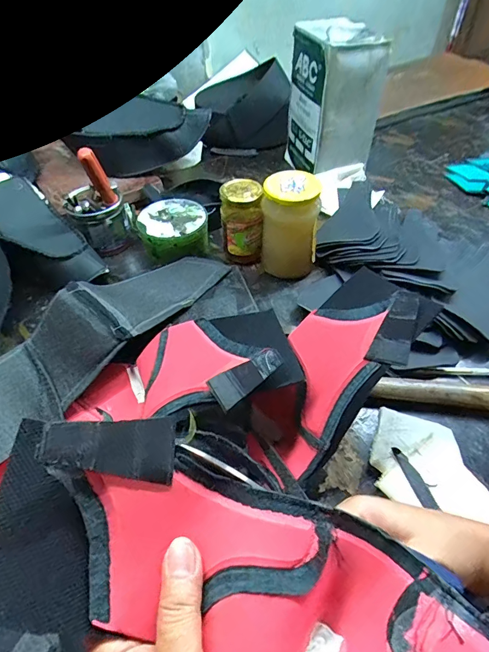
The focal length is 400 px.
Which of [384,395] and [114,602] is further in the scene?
[384,395]

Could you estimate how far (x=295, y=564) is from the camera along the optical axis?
0.201m

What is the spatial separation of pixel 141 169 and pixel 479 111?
0.824 meters

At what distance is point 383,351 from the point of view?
0.339 metres

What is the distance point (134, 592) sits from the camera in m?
0.200

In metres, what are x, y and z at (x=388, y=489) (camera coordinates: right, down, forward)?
(0.134, 0.152, 0.371)

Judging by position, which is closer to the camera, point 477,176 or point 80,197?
point 80,197

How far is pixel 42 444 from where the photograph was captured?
0.182 metres

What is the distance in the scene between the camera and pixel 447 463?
1.270 feet

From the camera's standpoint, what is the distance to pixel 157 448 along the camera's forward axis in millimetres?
213

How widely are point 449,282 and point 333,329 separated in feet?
0.861

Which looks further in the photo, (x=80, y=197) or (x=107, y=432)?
(x=80, y=197)

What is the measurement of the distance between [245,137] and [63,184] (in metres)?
0.377

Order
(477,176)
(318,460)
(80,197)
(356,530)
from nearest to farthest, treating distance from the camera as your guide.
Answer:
1. (356,530)
2. (318,460)
3. (80,197)
4. (477,176)

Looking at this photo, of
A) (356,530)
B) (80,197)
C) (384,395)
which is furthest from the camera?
(80,197)

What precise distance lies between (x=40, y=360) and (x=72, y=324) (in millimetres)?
56

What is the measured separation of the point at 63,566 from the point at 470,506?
340 mm

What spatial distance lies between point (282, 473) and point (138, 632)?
0.638 ft

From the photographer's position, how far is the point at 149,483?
0.208 metres

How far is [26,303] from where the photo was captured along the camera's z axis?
0.558 metres

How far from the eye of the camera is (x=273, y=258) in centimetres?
57.1

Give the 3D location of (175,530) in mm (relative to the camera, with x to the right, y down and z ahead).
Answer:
(-37, 109, 213)

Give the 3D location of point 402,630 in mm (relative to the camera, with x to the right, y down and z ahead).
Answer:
(78, 150, 196)
